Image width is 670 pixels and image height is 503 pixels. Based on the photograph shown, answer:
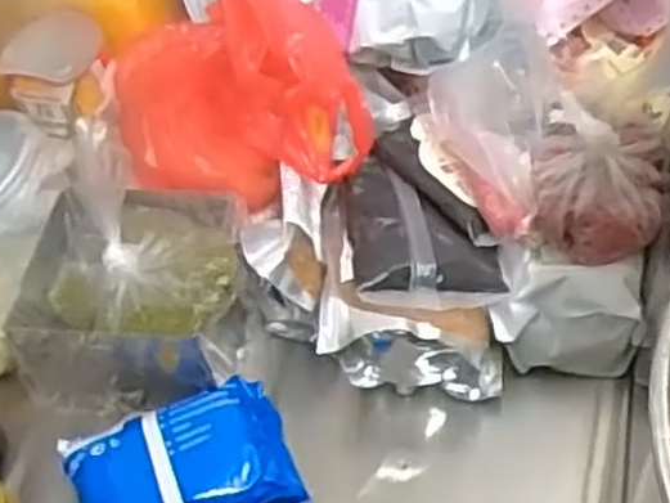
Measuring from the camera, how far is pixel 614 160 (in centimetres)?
68.2

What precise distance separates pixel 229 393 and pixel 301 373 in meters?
0.10

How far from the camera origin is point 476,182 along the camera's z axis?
2.266 feet

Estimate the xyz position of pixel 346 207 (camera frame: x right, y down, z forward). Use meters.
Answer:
(0.009, -0.032, 0.709)

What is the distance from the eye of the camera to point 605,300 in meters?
0.65

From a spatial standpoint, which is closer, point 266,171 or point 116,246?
point 116,246

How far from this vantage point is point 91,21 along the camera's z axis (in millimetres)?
777

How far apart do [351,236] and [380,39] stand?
0.16 metres

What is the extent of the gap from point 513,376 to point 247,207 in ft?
0.78

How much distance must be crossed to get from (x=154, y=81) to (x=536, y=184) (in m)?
0.29

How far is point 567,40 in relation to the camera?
2.529 feet

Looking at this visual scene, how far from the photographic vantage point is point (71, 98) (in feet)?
2.41

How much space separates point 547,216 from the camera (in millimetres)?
665

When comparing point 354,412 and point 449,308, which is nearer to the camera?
point 449,308

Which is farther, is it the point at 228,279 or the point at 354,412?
the point at 354,412

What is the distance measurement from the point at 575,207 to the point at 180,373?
11.68 inches

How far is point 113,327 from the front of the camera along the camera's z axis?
0.65m

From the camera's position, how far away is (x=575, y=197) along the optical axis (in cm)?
65.4

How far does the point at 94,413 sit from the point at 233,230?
0.557 feet

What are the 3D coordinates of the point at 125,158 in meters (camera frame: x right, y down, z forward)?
(-0.137, -0.061, 0.658)

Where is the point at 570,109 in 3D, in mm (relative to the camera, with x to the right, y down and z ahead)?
(176, -106, 697)
